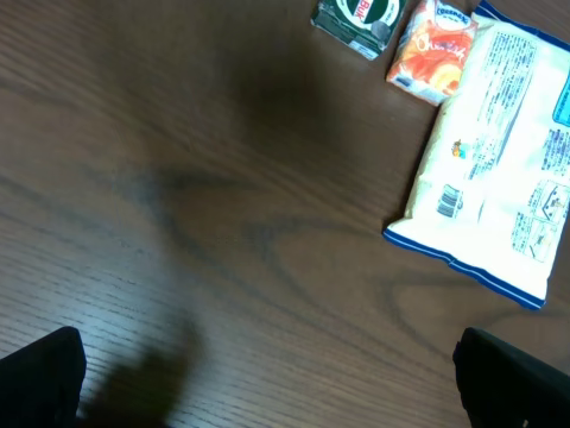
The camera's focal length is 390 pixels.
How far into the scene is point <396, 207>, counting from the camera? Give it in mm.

326 mm

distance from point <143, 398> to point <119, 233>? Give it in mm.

117 mm

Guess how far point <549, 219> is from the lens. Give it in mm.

305 mm

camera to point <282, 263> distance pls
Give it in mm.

297 mm

